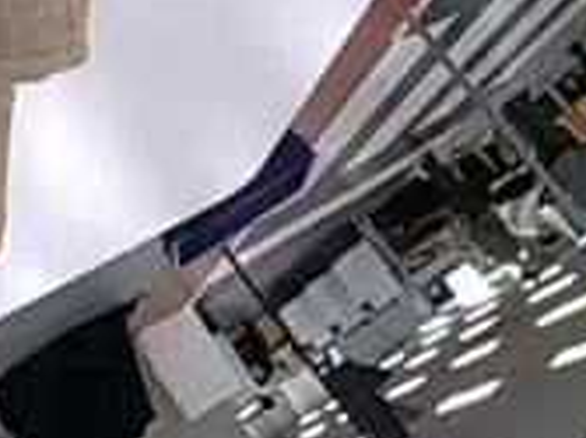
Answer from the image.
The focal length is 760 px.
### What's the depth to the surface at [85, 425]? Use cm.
Its depth is about 447.3 centimeters.

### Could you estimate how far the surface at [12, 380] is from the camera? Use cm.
It's roughly 454.2 centimeters from the lens.

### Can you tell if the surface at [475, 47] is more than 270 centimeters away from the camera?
Yes

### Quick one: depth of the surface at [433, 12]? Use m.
The depth is 3.999 meters.

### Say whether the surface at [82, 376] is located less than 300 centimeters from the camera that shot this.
No

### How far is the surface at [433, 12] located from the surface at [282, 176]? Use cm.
Just about 202.3 centimeters.

